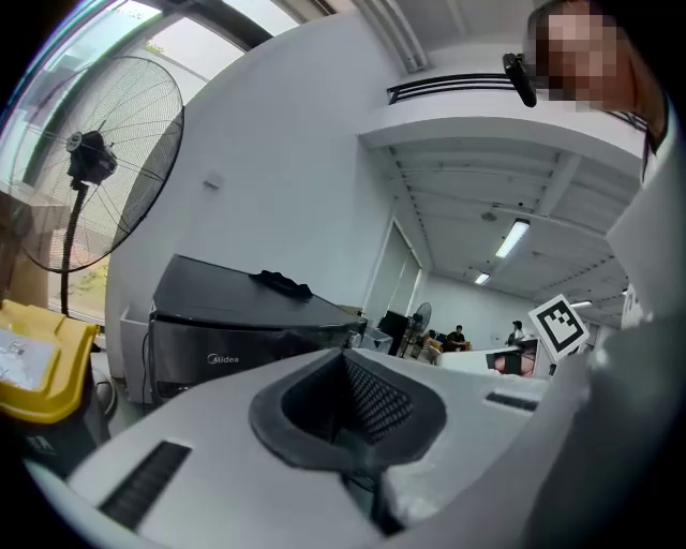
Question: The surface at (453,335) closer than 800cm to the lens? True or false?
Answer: True.

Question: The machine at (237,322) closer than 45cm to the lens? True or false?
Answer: True.

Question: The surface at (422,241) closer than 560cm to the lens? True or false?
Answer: True.

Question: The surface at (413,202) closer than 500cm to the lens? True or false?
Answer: True.

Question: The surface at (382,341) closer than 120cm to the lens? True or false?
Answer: False.

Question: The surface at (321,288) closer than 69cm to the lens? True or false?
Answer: False.

